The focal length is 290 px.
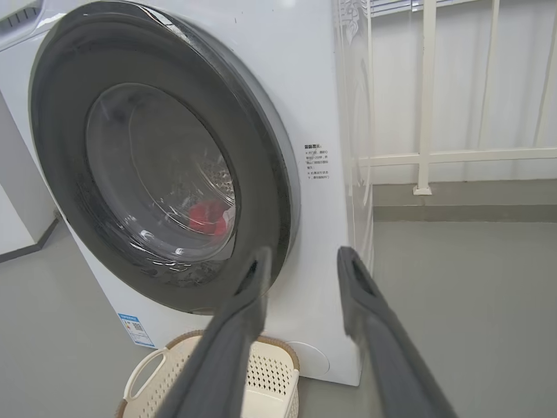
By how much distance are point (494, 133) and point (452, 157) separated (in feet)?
0.69

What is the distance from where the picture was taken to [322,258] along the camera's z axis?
17.34 inches

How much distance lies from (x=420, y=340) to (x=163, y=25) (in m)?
0.77

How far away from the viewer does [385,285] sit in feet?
2.81

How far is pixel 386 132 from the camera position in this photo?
135.3 cm

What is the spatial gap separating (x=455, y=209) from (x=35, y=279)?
189.8 centimetres

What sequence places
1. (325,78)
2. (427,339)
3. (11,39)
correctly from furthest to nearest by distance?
(427,339), (11,39), (325,78)

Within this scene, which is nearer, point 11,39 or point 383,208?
point 11,39

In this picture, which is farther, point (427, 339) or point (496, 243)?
point (496, 243)

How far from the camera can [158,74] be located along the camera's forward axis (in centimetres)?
38.0

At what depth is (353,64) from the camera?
443 mm

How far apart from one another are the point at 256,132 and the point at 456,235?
3.304ft

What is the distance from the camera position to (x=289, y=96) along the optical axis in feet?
1.19

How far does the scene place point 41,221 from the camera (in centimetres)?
172.2

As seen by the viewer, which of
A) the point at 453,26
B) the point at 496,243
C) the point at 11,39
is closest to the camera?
the point at 11,39

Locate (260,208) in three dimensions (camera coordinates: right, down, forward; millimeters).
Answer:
(-25, 0, 393)

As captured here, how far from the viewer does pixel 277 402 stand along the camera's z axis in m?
0.57

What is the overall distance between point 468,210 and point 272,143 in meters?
1.08

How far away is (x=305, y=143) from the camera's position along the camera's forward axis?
0.38m

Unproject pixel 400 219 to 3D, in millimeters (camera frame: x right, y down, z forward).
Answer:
(531, 48, 1221)

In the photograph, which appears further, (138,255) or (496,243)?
(496,243)

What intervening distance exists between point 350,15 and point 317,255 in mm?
350

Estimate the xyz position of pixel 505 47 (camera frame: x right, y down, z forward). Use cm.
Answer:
(88.1, -63.1, 107.7)
